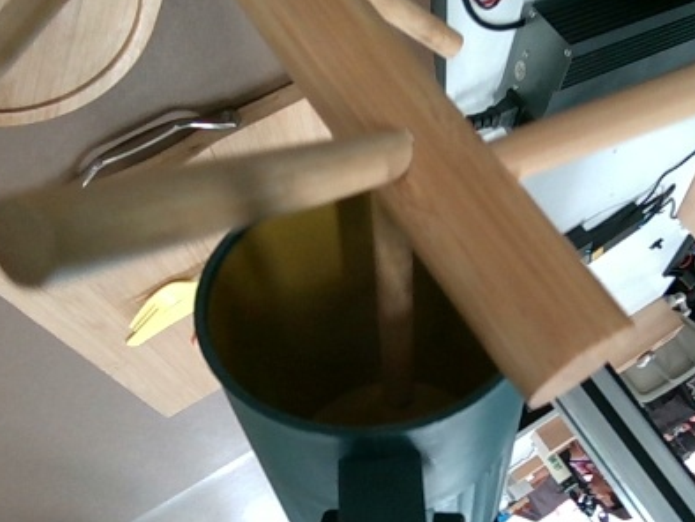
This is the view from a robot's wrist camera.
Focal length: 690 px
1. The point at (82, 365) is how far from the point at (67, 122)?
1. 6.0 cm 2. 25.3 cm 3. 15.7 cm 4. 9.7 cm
2
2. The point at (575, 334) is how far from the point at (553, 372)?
0.8 cm
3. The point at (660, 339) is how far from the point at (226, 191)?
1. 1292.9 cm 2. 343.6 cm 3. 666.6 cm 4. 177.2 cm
4
